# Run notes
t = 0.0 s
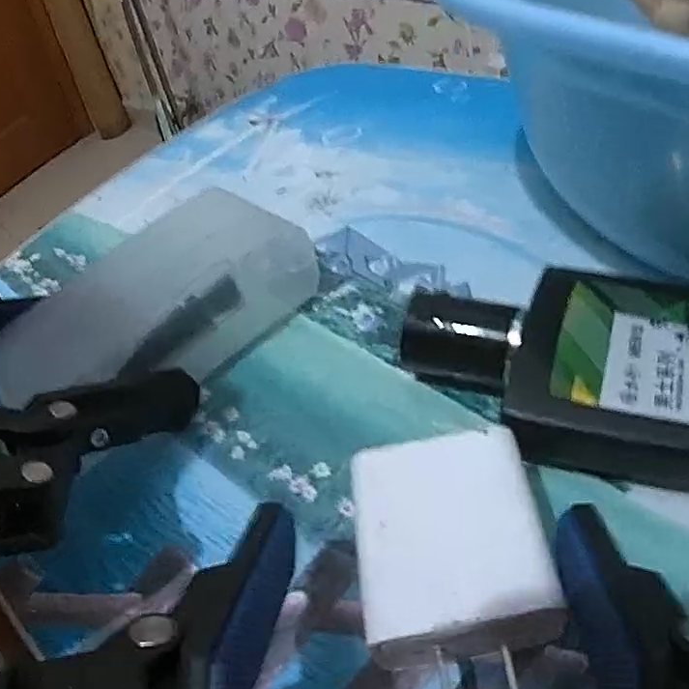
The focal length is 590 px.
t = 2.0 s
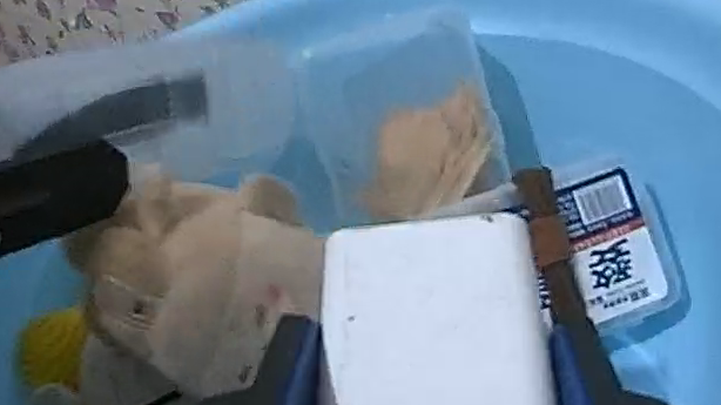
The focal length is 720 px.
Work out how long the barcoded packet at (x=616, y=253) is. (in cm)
4.6 cm
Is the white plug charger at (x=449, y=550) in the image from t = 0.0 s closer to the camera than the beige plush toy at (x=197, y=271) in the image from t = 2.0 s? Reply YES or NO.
YES
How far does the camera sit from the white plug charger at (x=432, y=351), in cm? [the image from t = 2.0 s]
10.7 cm
